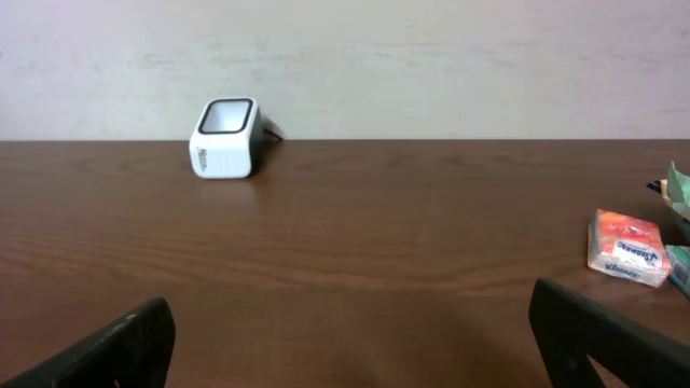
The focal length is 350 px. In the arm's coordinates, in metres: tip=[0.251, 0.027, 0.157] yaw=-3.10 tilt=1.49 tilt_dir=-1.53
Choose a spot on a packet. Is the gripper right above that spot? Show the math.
Packet: pixel (626, 254)
Going straight down, the gripper lands: below the picture
Gap right in the picture ~ 0.247 m
Gap up in the picture ~ 0.176 m
Picture right, in the arm's axes = (cos(yaw), sin(yaw)) = (cos(-3.10), sin(-3.10)) = (-0.999, -0.042)
Picture up, in the arm's axes = (-sin(yaw), cos(yaw)) = (0.042, -0.999)
Move = gap right * picture right + gap up * picture up = 0.247 * (-0.999, -0.042) + 0.176 * (0.042, -0.999) = (-0.239, -0.186) m
Goal = tip + move = (0.251, 0.027) + (-0.239, -0.186) = (0.012, -0.159) m
Distance to move = sqrt((-0.239)**2 + (-0.186)**2) = 0.303 m
Lined up (within 0.02 m)? 0.303 >= 0.02, so no
